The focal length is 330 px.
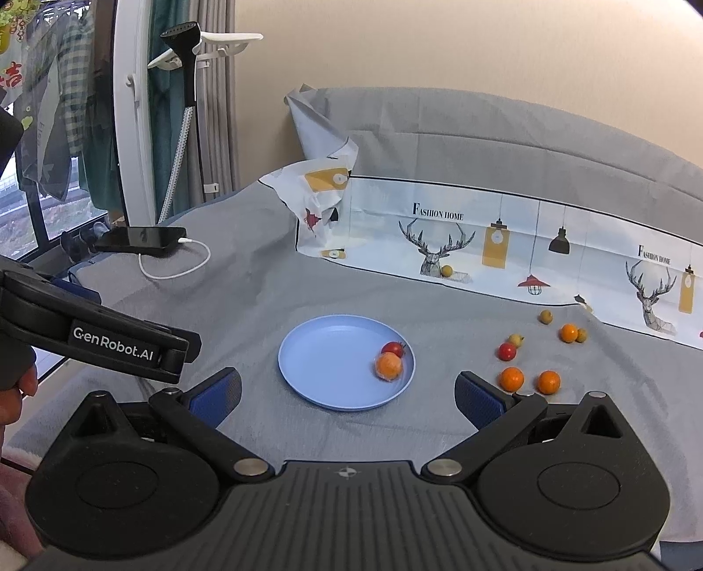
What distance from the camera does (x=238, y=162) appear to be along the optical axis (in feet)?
3.732

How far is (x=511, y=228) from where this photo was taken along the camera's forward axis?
0.709 meters

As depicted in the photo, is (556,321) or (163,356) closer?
(163,356)

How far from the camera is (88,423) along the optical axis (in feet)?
0.211

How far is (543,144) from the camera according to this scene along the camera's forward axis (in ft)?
2.025

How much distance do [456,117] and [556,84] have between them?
348 millimetres

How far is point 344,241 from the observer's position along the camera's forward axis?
837mm

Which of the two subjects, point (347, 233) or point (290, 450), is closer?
point (290, 450)

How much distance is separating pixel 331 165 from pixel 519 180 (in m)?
0.453

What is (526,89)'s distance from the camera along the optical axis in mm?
671

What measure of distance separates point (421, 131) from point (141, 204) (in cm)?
100.6

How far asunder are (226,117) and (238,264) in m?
0.793

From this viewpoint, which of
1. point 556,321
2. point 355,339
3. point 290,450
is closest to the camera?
point 290,450

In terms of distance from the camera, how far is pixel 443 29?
67.7cm

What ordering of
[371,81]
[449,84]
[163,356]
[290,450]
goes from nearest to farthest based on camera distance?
[163,356]
[290,450]
[449,84]
[371,81]

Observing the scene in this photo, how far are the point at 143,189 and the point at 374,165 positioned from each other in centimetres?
86.3

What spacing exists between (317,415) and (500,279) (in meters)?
0.529

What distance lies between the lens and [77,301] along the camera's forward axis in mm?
111

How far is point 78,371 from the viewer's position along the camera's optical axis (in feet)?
1.014

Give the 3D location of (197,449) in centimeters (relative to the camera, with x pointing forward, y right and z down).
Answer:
(6.2, -3.4, 3.4)

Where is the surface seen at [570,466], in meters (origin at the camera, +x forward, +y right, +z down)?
(0.049, 0.045, 0.035)

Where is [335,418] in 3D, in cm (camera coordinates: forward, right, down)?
(39.1, -1.8, 15.5)

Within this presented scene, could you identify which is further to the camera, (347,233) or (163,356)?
(347,233)
